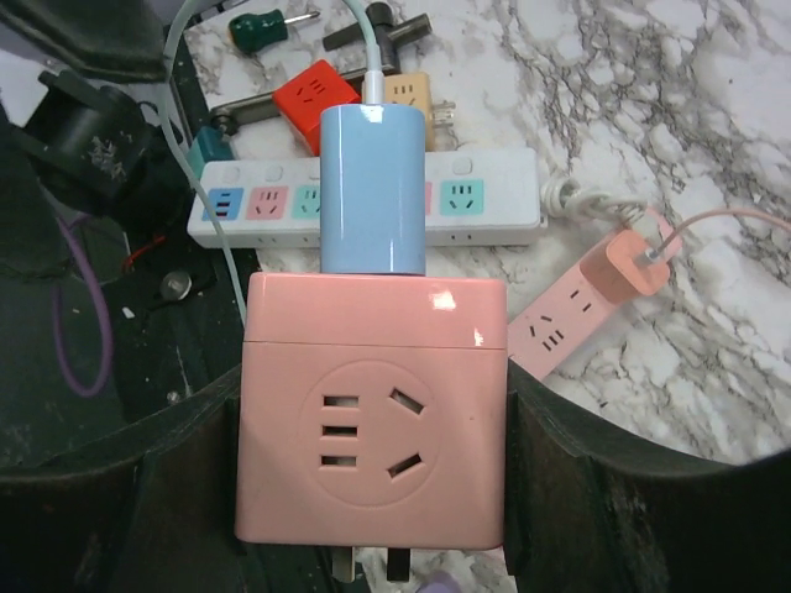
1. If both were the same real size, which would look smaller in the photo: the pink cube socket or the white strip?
The white strip
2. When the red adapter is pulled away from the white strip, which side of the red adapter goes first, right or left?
Left
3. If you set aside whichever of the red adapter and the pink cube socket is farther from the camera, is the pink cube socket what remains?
Yes
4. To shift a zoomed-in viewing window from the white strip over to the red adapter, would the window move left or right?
Left
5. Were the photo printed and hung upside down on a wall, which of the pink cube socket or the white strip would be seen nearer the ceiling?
The pink cube socket
